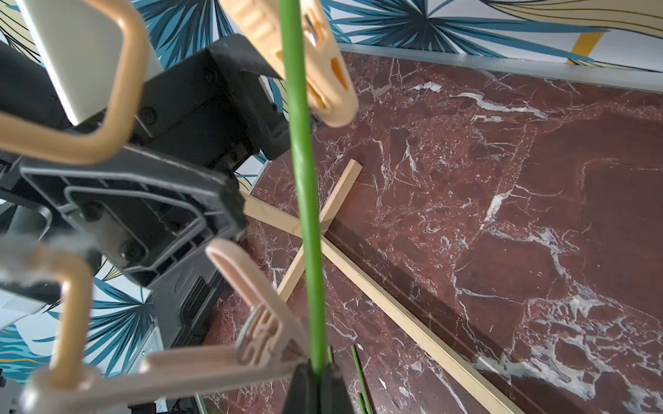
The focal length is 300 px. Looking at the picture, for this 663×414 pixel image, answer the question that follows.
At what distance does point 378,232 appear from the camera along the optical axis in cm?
45.8

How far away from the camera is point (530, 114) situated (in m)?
0.386

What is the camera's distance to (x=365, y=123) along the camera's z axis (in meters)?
0.549

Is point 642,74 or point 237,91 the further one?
point 642,74

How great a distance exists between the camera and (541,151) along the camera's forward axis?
1.197 feet

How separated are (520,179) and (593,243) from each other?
3.65 inches

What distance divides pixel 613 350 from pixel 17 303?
479 millimetres

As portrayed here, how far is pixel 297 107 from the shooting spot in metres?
0.066

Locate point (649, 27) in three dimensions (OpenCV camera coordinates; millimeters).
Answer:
(307, -161, 310)

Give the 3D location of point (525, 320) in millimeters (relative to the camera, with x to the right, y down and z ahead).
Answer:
(198, 109, 320)

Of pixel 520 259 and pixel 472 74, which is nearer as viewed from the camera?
pixel 520 259

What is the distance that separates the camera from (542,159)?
0.361 m

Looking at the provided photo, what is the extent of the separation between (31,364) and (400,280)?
0.822 meters

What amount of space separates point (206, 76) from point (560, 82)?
16.30 inches

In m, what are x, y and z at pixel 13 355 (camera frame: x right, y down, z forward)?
(-0.677, 0.294, 0.593)

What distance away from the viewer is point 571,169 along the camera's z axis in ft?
1.120

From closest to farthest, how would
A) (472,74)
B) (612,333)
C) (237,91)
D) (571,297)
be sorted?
(237,91) < (612,333) < (571,297) < (472,74)

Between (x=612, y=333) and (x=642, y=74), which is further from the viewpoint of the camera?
(x=642, y=74)

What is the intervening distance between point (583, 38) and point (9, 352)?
1092mm

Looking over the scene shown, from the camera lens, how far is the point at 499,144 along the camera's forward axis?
396 mm

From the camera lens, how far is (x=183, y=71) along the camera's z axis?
144mm

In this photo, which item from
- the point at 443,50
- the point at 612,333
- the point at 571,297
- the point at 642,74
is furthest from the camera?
the point at 443,50

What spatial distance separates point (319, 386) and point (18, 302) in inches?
9.75
